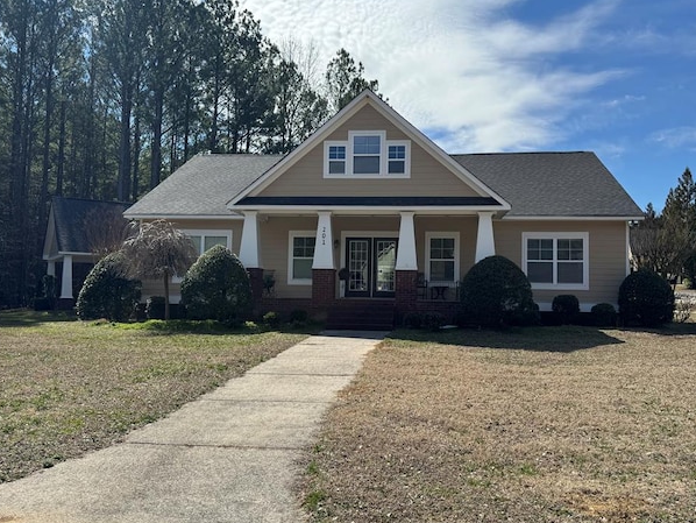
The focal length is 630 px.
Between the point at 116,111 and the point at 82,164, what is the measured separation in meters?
4.54

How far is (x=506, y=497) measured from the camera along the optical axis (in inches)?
187

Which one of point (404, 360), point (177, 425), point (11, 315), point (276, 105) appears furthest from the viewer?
point (276, 105)

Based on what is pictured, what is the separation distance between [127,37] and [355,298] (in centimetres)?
2489

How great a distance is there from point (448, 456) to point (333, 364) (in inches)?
220

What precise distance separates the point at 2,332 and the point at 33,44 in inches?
929

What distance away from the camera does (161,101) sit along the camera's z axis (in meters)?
37.1

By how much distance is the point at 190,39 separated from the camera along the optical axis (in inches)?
1473

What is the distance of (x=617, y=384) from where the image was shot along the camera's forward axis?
9418 mm

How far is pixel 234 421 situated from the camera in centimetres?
717

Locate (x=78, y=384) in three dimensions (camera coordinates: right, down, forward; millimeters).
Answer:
(-3837, 1757, 9083)

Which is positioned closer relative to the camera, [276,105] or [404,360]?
[404,360]

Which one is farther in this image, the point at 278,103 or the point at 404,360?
the point at 278,103

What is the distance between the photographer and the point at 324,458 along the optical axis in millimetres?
5706

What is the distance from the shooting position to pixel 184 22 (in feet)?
122

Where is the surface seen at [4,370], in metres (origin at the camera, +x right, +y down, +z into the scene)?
(-5.56, 1.77, 10.32)

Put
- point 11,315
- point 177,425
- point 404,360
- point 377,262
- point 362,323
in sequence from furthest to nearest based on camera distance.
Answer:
1. point 11,315
2. point 377,262
3. point 362,323
4. point 404,360
5. point 177,425

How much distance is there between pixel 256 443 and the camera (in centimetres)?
626

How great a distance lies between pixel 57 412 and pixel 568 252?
52.9 feet

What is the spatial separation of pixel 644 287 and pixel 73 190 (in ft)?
121

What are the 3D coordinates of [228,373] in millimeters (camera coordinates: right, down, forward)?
(-1902, 1783, 10147)

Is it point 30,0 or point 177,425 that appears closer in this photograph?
point 177,425

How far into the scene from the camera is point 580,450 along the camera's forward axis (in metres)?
6.02
